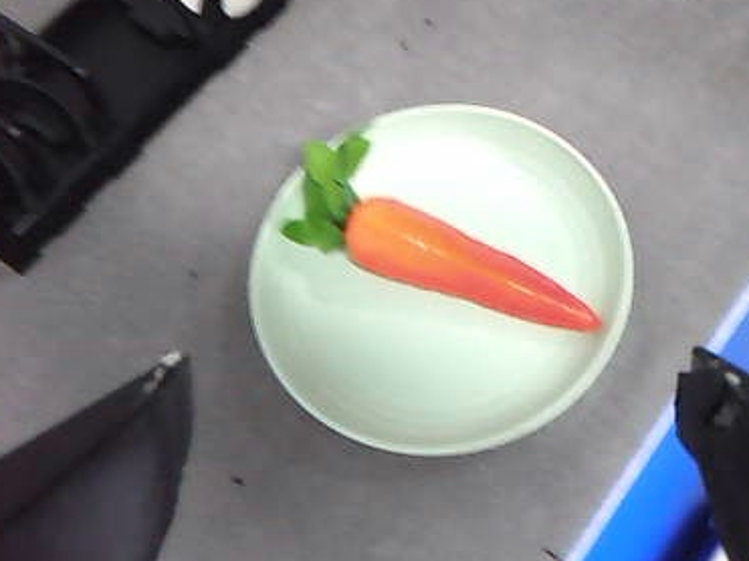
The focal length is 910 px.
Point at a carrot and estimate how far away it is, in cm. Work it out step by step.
Location: (390, 237)
Edge pixels: (303, 178), (554, 280)
Span in the image = √((554 - 303)² + (280 - 178)²) = 271 px
True span ≈ 14.4 cm
Distance = focal length × true span / span in the image = 910 × 14.4 / 271 = 48.4 cm
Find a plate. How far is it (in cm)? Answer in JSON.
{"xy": [412, 372], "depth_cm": 47.9}
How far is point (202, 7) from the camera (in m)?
0.571
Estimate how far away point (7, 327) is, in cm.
52.0
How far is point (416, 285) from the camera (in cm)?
48.8
